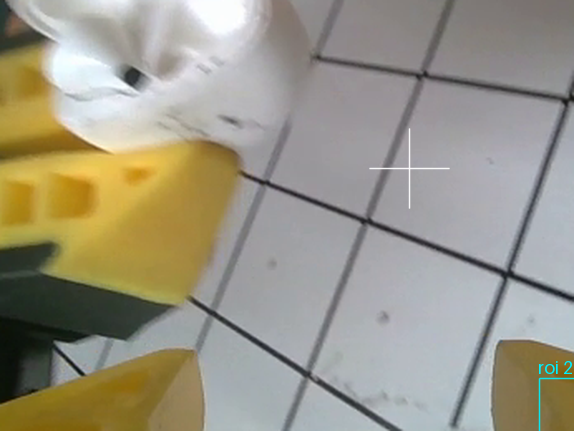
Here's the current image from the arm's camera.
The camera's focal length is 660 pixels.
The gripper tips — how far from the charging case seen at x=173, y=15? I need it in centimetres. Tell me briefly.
The distance separating the charging case seen at x=173, y=15 from the fingertips is 6.8 cm.
